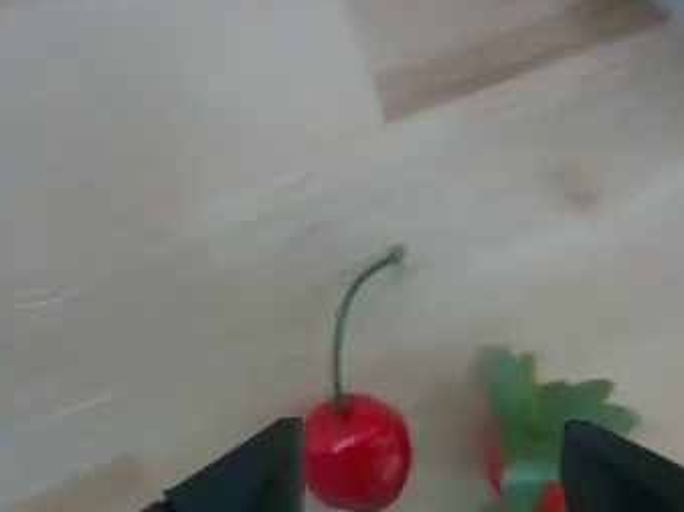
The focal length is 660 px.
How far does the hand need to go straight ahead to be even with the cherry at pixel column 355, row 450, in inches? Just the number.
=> 0.9
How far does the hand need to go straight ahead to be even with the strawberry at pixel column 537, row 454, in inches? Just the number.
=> 1.3
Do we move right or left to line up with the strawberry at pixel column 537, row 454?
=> right
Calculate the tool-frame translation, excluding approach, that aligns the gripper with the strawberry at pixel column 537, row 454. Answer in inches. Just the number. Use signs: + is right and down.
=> (1.0, 0.8)
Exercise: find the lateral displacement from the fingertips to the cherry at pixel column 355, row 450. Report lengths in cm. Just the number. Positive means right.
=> -1.5
